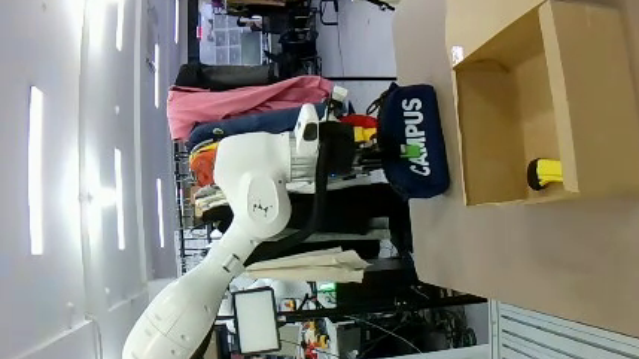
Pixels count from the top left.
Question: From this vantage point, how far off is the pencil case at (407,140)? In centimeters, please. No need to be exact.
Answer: 91

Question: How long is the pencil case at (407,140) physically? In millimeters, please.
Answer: 204

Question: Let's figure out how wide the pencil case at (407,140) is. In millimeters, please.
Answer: 109

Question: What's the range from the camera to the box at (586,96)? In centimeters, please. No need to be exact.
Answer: 43

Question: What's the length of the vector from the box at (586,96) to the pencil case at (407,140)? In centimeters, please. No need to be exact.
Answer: 49

